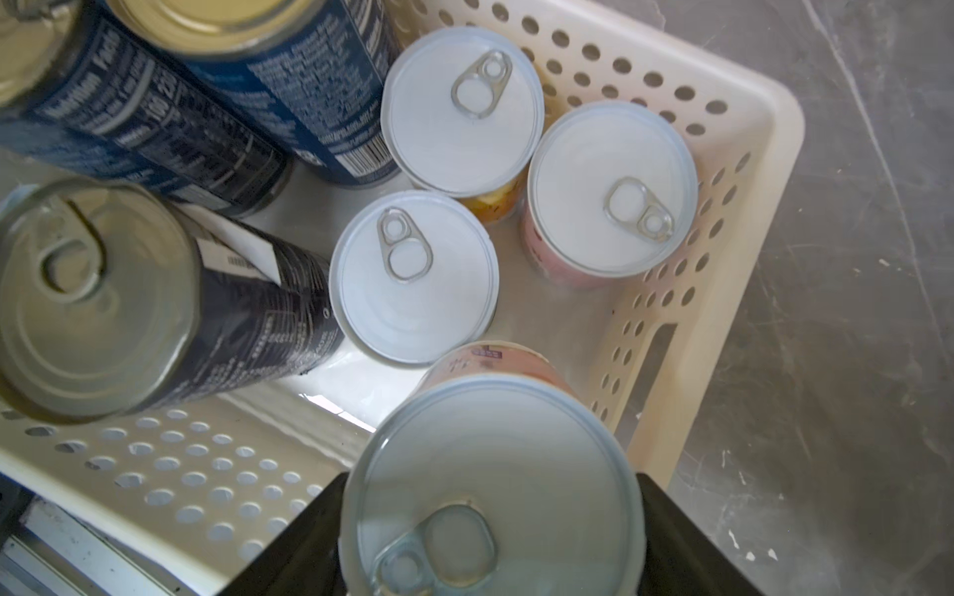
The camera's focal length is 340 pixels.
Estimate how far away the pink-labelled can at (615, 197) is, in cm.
15.0
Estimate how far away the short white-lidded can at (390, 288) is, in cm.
15.2
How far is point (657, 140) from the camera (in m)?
0.152
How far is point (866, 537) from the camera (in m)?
0.201
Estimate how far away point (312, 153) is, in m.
0.167
